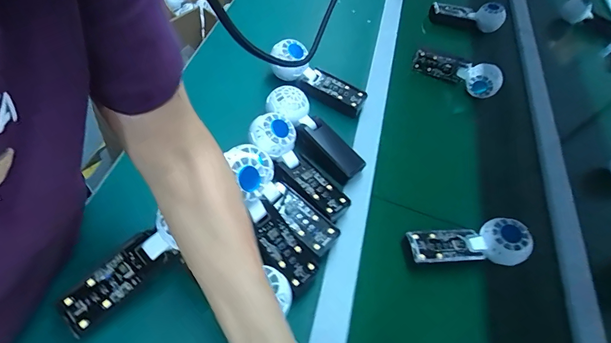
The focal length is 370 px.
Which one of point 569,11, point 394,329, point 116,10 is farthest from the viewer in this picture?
point 569,11

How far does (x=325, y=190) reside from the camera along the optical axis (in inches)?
19.06

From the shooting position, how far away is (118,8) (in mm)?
199

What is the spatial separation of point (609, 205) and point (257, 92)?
27.71 inches

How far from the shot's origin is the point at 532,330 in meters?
0.51

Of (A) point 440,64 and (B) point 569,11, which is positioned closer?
(A) point 440,64

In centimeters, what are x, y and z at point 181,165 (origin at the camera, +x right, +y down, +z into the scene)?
(-9.8, -0.4, 29.0)

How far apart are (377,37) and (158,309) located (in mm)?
655

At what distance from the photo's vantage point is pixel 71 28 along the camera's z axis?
0.592 feet

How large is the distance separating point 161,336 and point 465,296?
36.3 centimetres

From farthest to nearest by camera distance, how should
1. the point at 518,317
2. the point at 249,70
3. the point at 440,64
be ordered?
the point at 440,64, the point at 249,70, the point at 518,317

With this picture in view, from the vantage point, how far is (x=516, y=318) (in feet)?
1.71

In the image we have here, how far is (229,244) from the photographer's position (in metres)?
0.29

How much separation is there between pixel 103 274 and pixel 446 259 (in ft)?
1.29

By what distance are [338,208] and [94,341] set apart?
0.31 meters

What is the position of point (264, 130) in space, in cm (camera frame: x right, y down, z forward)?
(-5.4, -5.4, 47.8)

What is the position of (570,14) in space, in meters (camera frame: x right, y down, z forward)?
(0.762, -0.452, 1.056)

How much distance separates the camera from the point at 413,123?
81.2cm

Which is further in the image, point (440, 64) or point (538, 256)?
point (440, 64)

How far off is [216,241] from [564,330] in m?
0.49

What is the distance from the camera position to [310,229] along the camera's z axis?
0.45 metres

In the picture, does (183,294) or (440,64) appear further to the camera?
(440,64)

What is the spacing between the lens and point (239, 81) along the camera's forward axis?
0.65 meters
